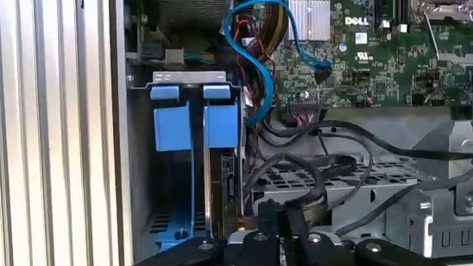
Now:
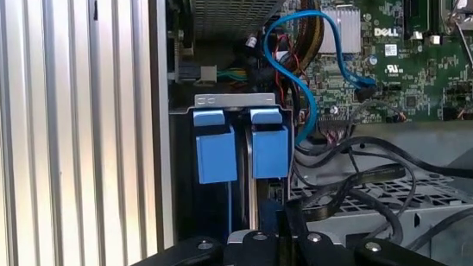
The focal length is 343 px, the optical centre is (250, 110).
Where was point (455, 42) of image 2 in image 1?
[423, 31]
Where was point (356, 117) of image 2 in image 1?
[326, 102]
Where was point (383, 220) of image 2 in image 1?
[341, 195]
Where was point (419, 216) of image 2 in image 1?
[374, 192]
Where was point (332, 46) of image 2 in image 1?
[303, 33]
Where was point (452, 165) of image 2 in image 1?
[416, 147]
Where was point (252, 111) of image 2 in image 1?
[204, 87]
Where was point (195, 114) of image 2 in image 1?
[153, 89]
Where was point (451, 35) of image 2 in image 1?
[421, 25]
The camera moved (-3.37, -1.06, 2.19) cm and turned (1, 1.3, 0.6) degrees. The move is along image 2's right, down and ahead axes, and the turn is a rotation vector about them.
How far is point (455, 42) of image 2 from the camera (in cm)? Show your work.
Match in image 1: (423, 31)
Lens distortion: small
Corrected for the turn = (423, 31) rotated by (-1, -1.3, -0.6) degrees = (412, 36)
Parallax in x = 412 - 455 = -43 px
Pixels from centre = 412 - 250 = 162 px
Depth = (focal length * move right - pixels from centre * move ahead) / parallax = (343 * (-3.37) - 162 * 2.19) / (-43) = (-1155.91 - 354.78) / (-43) = -1510.69 / (-43) = 35.1 cm
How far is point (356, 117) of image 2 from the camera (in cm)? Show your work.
Match in image 1: (326, 102)
Lens distortion: small
Corrected for the turn = (326, 102) rotated by (-1, -1.3, -0.6) degrees = (318, 107)
Parallax in x = 318 - 356 = -38 px
Pixels from centre = 318 - 250 = 68 px
Depth = (focal length * move right - pixels from centre * move ahead) / parallax = (343 * (-3.37) - 68 * 2.19) / (-38) = (-1155.91 - 148.92) / (-38) = -1304.83 / (-38) = 34.3 cm
